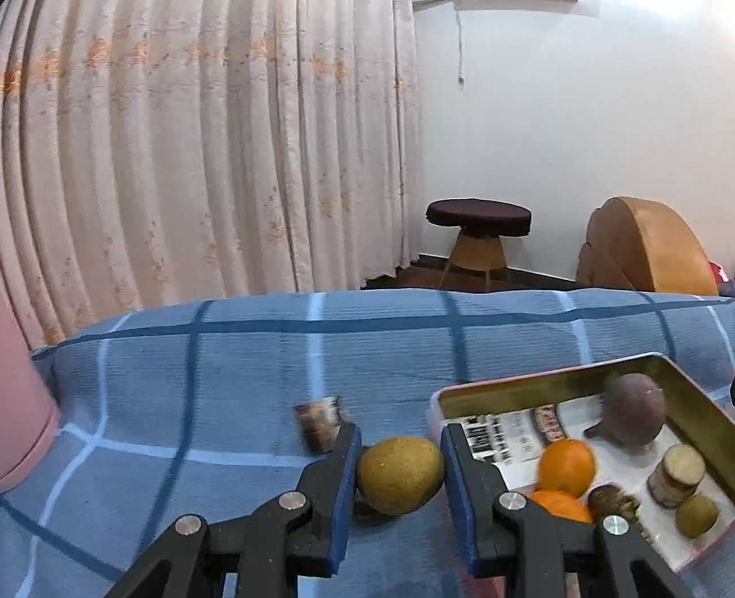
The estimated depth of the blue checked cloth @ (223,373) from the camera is 0.247 m.
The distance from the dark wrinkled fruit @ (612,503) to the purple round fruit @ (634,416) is 0.076 m.
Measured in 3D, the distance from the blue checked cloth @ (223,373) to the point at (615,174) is 2.460 m.
